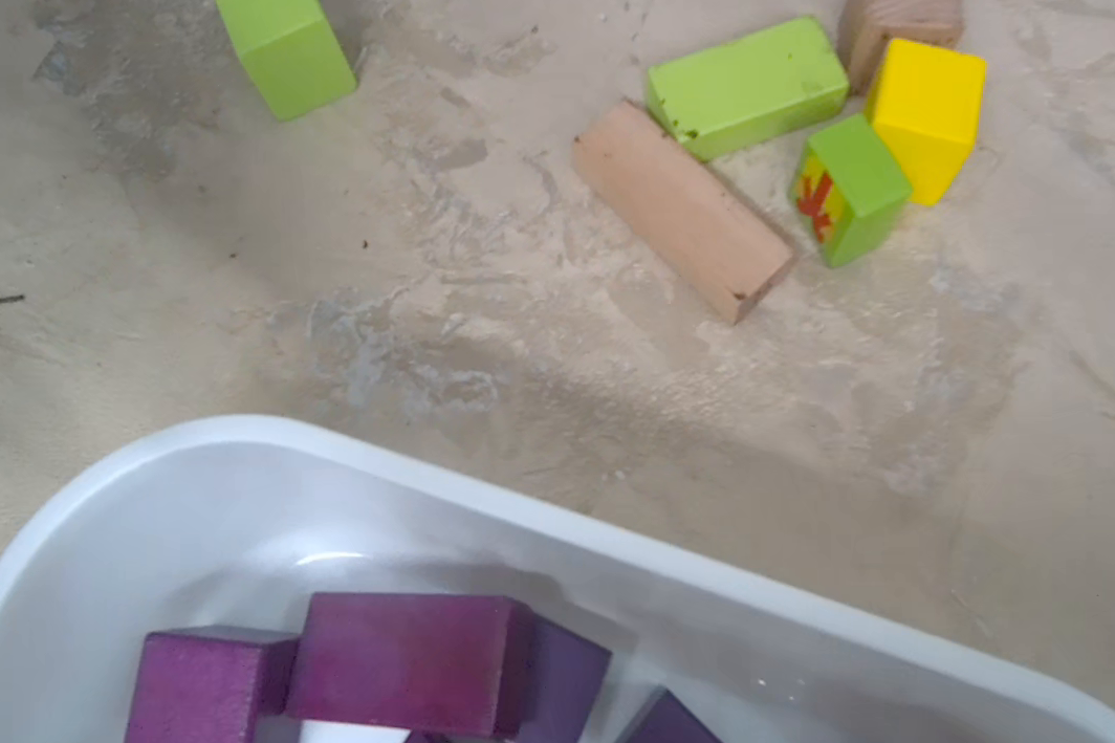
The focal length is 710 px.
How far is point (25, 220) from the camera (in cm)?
23.8
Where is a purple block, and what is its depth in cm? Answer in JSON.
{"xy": [214, 672], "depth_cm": 16.9}
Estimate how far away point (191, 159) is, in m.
0.243
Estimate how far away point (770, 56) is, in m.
0.233
